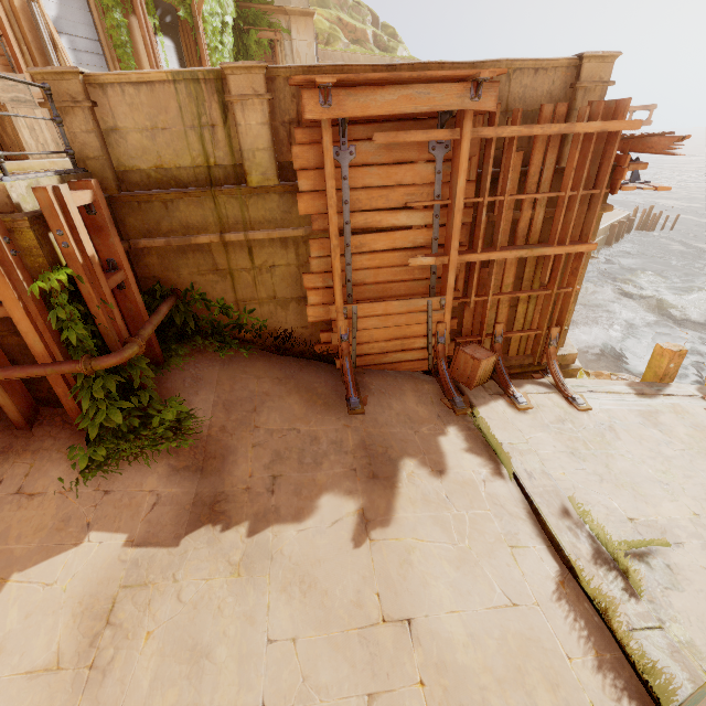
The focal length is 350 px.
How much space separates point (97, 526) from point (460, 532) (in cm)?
414

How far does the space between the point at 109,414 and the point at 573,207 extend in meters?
7.79

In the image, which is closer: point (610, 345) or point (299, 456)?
point (299, 456)

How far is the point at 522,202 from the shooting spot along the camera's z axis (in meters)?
6.11

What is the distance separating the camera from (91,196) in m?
4.28

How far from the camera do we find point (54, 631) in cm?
318

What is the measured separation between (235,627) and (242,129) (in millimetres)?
6094

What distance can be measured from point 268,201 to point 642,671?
23.1ft

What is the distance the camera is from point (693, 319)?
15.6 meters

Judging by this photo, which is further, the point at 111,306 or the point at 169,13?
the point at 169,13

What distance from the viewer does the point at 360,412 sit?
18.9 feet

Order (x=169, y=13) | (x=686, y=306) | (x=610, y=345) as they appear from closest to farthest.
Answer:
1. (x=169, y=13)
2. (x=610, y=345)
3. (x=686, y=306)

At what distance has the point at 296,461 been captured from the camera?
4.96 m

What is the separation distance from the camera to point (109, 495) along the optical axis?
4.19 metres

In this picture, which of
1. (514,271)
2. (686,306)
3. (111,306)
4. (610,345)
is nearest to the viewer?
(111,306)

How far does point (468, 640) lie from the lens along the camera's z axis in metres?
3.29

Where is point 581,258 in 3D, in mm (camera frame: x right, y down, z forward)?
(4245, -1749, 6547)

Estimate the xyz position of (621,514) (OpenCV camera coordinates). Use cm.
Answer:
(358, 215, 471)

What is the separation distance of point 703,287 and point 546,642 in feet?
79.0

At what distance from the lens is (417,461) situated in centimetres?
502

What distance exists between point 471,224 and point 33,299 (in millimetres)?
6337

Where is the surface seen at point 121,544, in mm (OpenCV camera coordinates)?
(-2497, 2068, 3814)

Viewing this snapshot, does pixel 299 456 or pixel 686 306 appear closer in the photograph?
pixel 299 456
